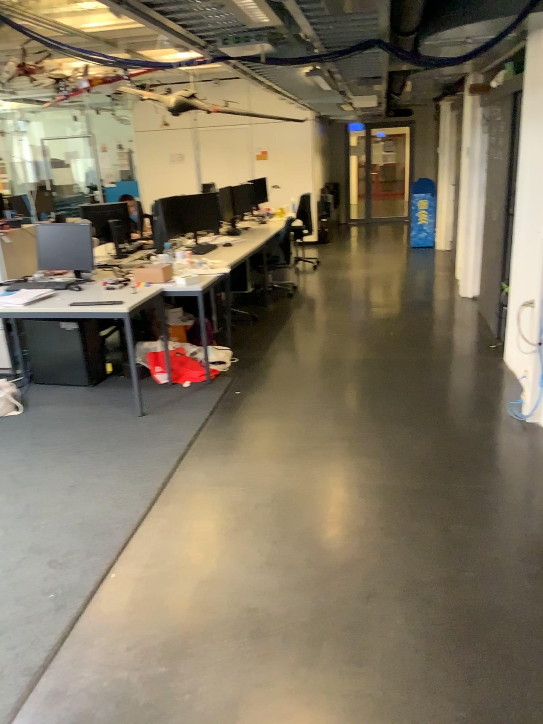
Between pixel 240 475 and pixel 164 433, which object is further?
pixel 164 433

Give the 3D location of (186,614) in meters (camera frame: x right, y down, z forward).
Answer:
(-0.30, 0.94, 2.18)

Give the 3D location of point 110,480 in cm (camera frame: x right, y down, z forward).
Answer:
(-83, 65, 311)

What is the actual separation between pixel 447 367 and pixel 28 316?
2939 mm

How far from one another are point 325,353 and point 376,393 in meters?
0.91

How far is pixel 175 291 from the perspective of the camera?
4207mm

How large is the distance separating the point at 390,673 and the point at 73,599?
3.90 ft

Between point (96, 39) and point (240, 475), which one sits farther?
point (96, 39)

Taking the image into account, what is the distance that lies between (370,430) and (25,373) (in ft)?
8.66

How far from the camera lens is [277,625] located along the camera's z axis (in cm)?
211

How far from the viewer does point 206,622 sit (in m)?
2.14

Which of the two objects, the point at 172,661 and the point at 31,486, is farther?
the point at 31,486

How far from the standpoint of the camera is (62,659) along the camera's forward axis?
6.58ft

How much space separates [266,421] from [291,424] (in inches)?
6.5

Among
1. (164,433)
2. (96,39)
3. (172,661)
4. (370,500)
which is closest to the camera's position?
(172,661)

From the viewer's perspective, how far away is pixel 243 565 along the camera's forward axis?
242 centimetres

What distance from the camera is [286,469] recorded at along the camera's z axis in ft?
10.3

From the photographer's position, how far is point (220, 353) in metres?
4.75

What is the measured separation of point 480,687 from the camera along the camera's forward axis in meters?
1.81

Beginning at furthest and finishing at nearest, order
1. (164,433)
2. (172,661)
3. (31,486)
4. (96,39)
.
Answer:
(96,39), (164,433), (31,486), (172,661)

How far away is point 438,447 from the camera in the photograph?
327 cm

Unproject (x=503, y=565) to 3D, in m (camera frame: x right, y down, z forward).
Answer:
(0.90, 0.81, 2.32)

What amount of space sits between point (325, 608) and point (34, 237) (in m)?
3.53
